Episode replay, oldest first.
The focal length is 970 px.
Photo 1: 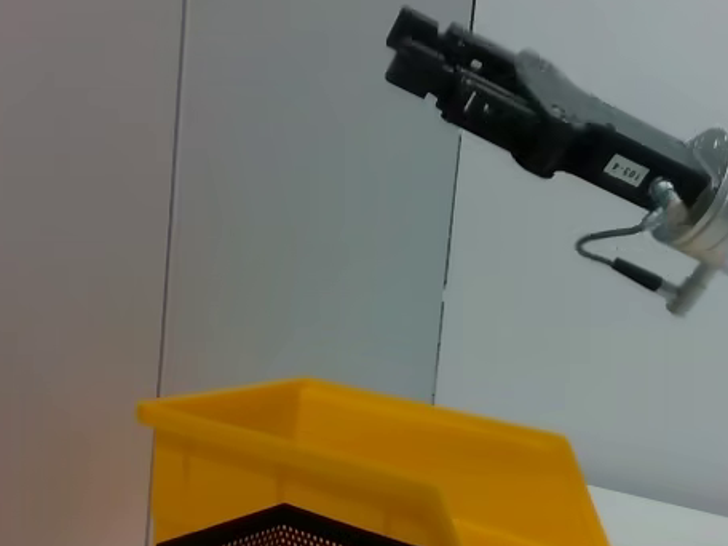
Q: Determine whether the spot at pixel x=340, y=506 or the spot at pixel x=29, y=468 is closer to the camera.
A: The spot at pixel x=340, y=506 is in front.
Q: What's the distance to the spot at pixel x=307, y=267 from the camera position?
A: Estimated at 0.758 metres.
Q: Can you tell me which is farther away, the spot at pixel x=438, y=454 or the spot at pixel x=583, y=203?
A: My answer is the spot at pixel x=583, y=203.
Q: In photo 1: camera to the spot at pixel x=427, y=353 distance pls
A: The depth is 0.958 metres.
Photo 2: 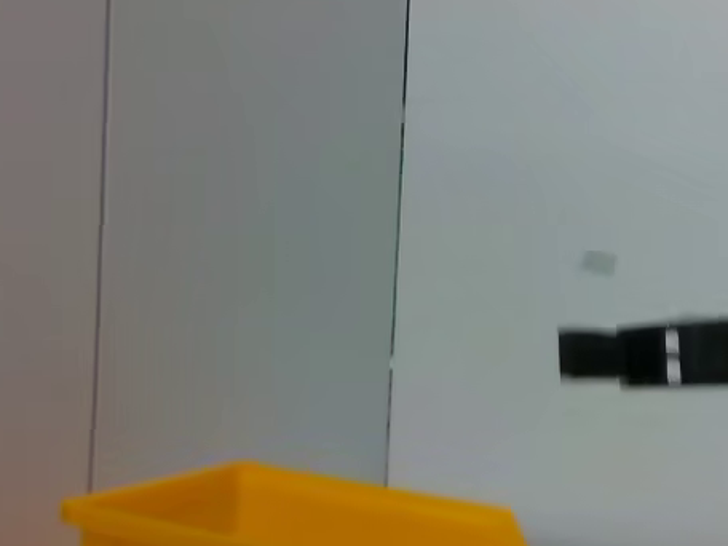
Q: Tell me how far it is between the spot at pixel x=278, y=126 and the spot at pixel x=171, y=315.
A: Straight line: 0.192 metres.
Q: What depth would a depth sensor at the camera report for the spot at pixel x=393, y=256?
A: Around 0.964 metres.
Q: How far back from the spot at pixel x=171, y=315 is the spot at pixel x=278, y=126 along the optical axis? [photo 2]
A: Looks like 0.109 metres.
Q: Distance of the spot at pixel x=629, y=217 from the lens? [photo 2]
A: Its depth is about 0.877 metres.
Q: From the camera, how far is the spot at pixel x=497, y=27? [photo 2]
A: About 0.930 metres.
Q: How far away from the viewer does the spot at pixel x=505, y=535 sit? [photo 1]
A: It's about 0.538 metres away.
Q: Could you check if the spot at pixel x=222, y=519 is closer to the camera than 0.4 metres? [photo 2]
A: No
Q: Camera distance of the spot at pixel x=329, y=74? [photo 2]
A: 0.843 metres from the camera.
